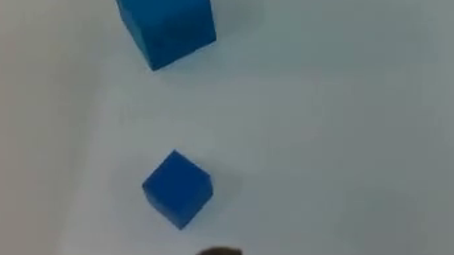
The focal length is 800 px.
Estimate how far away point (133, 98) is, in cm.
52.5
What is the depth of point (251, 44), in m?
0.545
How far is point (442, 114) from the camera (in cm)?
51.1
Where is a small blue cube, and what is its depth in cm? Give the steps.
Pixel: (178, 188)
Endpoints: (158, 211), (198, 167)
Apparent span = √((198 - 158)² + (211 - 167)²) = 59 px
True span ≈ 3.4 cm
Depth = focal length · true span / apparent span = 800 · 3.4 / 59 = 46.1 cm
